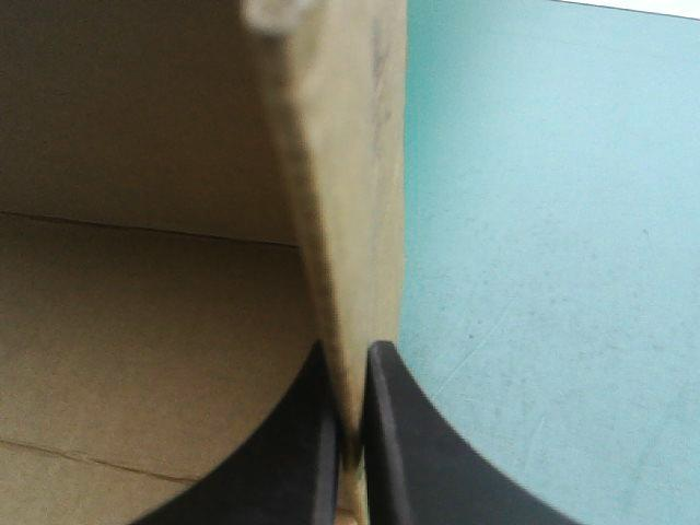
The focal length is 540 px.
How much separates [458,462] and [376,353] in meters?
0.037

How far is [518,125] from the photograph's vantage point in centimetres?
36.2

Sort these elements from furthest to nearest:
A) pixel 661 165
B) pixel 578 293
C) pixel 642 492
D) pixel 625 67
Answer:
1. pixel 625 67
2. pixel 661 165
3. pixel 578 293
4. pixel 642 492

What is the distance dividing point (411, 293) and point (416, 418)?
20.9 centimetres

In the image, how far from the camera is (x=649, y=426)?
24.4cm

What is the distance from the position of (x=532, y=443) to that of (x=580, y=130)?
208 millimetres

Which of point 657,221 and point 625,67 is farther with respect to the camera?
point 625,67

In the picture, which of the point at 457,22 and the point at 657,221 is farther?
the point at 457,22

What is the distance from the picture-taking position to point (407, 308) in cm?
28.9

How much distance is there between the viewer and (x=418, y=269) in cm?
30.3

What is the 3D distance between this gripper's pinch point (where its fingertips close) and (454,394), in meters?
0.153

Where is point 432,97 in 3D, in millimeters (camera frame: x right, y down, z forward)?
(60, -99, 386)

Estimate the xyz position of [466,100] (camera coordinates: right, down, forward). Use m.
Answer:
(0.083, -0.097, 0.382)

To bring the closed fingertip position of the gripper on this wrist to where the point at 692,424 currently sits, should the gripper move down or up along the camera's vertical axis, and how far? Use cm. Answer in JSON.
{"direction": "down", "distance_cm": 5.2}

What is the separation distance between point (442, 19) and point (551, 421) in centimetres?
32.4

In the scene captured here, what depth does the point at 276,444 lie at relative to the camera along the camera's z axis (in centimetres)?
7.8

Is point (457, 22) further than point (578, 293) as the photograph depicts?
Yes

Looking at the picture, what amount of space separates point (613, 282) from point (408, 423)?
0.242 meters

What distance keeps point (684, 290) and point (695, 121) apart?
0.438ft

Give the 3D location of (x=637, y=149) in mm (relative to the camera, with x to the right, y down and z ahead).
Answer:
(181, -55, 342)

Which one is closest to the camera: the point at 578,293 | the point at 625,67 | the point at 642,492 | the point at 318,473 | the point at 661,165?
the point at 318,473

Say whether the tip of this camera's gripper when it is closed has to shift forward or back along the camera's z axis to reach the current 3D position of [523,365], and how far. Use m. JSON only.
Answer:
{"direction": "forward", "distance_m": 0.143}

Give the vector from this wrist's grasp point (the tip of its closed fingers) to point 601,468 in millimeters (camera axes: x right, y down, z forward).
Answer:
(108, 68, 113)

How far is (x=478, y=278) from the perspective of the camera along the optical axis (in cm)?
29.6

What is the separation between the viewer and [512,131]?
36.0 centimetres

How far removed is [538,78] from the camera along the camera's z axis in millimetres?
389

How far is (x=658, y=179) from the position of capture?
326mm
